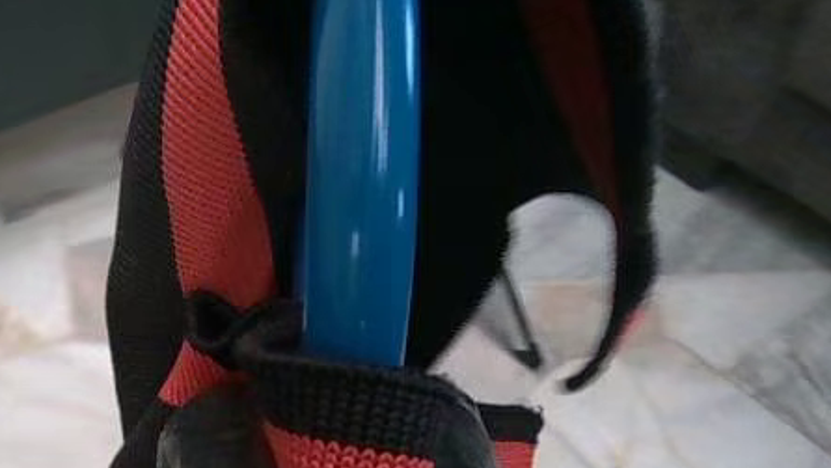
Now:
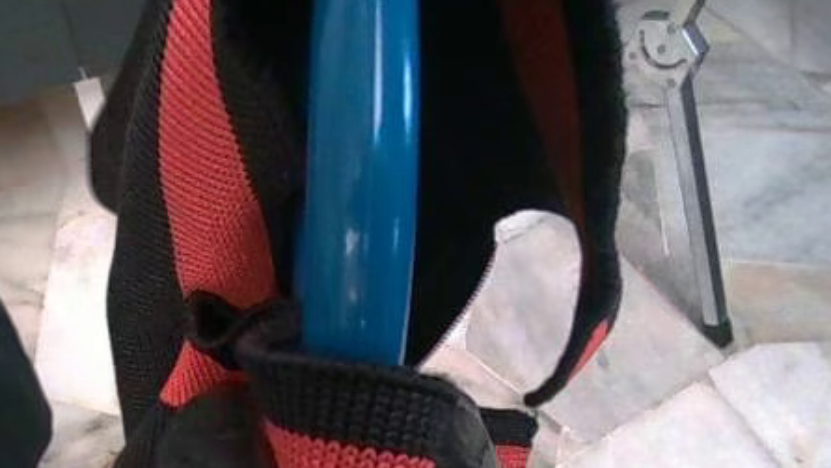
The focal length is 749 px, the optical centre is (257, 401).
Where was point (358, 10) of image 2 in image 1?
moved
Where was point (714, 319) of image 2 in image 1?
[522, 344]
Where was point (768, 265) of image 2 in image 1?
[565, 284]
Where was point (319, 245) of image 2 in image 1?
on the gripper
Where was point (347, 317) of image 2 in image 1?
moved
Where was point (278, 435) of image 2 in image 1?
on the gripper
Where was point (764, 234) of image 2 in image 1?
[558, 254]
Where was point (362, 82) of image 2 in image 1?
moved
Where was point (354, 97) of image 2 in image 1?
moved
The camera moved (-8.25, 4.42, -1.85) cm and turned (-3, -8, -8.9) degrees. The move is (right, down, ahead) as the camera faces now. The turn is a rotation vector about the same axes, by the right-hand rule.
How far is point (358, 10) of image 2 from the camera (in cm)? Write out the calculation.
Same point in image 1: it moved, so can't triangulate
Depth by eye ≈ 6.3 cm
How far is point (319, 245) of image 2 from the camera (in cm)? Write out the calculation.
Same point in image 1: it moves with the camera, so can't triangulate
Depth by eye ≈ 6.5 cm
